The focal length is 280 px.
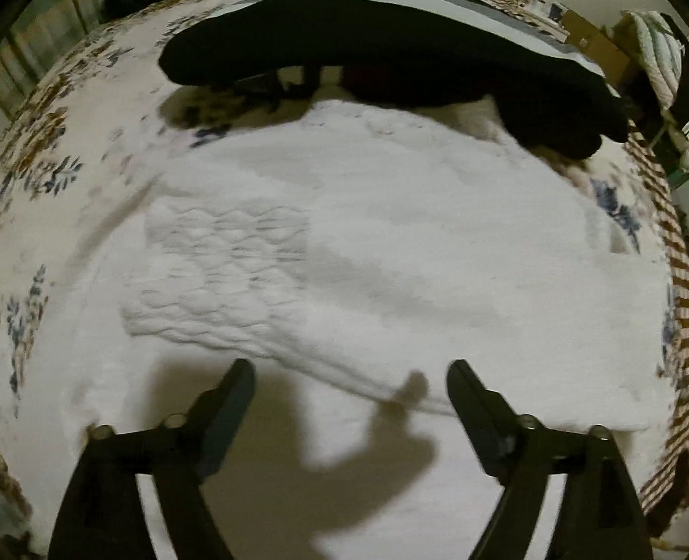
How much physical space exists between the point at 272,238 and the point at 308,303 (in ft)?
0.18

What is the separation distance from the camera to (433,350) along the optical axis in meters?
0.17

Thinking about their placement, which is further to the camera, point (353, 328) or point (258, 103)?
point (258, 103)

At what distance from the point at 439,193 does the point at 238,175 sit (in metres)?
0.16

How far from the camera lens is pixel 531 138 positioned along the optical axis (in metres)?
0.22

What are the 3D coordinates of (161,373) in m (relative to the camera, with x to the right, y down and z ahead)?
(-0.133, 0.067, 0.170)

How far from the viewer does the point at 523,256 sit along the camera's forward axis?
187 millimetres

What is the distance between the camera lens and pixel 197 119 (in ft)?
0.78

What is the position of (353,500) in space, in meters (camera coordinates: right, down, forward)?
(0.005, 0.146, 0.150)

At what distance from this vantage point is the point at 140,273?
192 mm

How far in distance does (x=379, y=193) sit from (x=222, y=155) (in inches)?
5.67

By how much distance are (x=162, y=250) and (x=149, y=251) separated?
14 mm

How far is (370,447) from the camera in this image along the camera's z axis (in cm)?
16.3

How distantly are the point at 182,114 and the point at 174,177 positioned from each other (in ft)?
0.31

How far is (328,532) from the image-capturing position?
0.459ft

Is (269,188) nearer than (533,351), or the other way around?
(533,351)

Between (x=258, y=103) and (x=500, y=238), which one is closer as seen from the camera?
(x=500, y=238)

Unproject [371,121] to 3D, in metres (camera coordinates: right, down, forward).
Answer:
(0.022, -0.136, 0.218)

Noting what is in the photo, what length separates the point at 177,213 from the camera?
0.679 feet

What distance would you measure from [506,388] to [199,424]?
17.8 centimetres

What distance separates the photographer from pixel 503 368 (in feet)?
0.53
